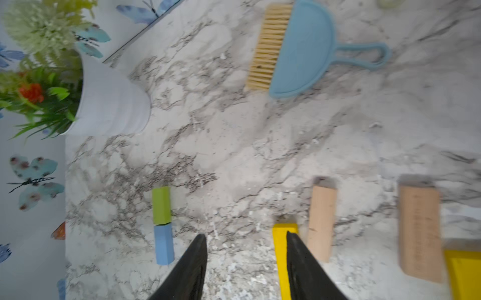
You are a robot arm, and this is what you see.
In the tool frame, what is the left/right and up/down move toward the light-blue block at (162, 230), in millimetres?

left 138 millimetres and down 160 millimetres

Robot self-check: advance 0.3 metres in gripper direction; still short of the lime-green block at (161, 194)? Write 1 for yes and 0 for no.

0

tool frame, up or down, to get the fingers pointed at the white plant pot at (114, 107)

up

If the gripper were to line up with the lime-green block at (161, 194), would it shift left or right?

left

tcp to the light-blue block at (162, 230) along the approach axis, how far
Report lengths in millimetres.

138 millimetres

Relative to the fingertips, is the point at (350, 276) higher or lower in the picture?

lower

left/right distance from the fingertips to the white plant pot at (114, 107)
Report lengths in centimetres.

left 20.5 centimetres

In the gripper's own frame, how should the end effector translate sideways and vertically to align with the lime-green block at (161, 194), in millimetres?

left 144 millimetres and down 112 millimetres

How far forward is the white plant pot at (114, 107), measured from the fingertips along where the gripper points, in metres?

0.202 metres

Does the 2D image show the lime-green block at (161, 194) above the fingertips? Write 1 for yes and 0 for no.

1

